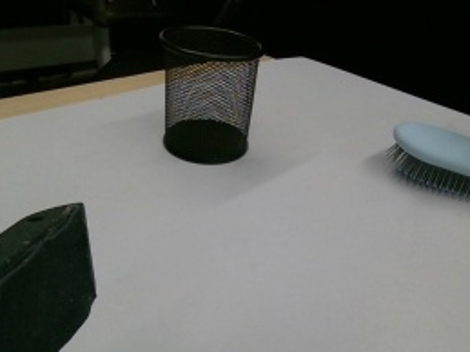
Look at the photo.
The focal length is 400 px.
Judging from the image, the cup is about 5.0 inches long.
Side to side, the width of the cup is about 2.9 inches.
